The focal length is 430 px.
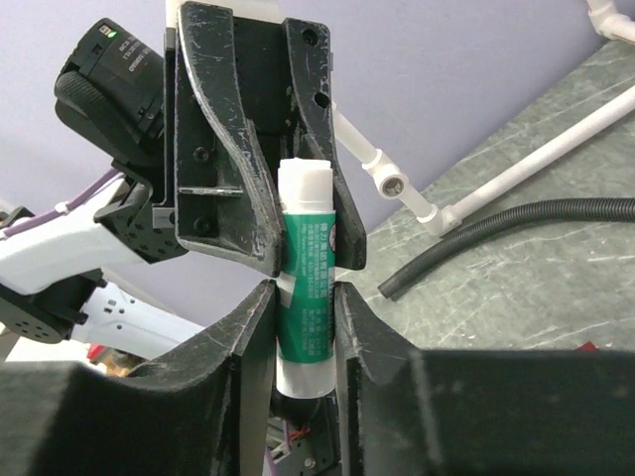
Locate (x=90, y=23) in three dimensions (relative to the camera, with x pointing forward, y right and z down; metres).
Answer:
(0.600, -0.316, -0.300)

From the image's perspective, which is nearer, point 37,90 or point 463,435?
point 463,435

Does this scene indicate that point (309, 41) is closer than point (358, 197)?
Yes

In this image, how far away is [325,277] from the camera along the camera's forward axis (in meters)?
0.14

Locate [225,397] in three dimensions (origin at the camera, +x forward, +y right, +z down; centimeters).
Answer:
(7.3, -1.6, 2.7)

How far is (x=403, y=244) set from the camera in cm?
70.6

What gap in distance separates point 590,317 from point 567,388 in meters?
0.48

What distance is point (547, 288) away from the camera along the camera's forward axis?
0.48 meters

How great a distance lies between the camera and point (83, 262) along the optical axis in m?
0.38

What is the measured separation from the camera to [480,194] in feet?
2.00

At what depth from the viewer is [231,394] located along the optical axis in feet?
0.25

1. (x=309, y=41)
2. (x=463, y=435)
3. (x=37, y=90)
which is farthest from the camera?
(x=37, y=90)

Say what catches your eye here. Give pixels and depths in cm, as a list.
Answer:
- black corrugated hose [544,211]: 51.7 cm
- glue stick [306,249]: 13.4 cm

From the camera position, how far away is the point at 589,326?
16.73 inches

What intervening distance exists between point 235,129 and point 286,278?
57 mm

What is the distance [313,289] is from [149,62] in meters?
0.19

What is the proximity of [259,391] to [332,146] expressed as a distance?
0.10 metres

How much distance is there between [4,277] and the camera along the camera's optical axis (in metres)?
0.41
